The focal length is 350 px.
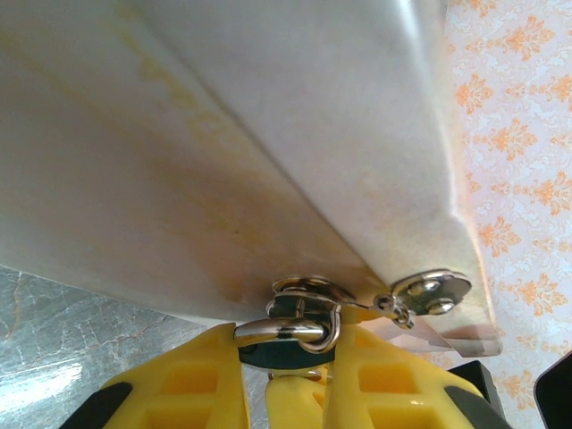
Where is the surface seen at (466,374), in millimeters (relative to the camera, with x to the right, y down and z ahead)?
(86, 73, 161)

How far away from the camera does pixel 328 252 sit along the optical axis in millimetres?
71

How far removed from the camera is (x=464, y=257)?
68 millimetres

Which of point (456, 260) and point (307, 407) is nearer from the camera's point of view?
point (456, 260)

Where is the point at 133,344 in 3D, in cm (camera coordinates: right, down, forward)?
(-7.3, 6.4, 17.2)

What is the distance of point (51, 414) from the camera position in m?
0.146

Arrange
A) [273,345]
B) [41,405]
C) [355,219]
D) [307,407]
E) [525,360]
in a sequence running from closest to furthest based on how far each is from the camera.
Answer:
1. [355,219]
2. [273,345]
3. [307,407]
4. [41,405]
5. [525,360]

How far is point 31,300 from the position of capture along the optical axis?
134 millimetres

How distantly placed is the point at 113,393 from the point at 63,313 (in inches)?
4.07

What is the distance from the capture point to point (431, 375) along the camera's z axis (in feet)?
0.217

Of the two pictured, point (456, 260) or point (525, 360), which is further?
point (525, 360)

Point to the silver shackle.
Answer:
(286, 329)

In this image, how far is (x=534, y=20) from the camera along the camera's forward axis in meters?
0.489

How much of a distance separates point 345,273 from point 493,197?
0.541m

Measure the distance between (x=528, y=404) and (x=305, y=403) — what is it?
557mm

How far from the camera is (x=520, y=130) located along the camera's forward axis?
50.1 centimetres

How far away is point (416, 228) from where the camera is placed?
62 mm

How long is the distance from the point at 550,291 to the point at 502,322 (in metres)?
0.077

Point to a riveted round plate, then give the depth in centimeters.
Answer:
(433, 290), 7.3 centimeters
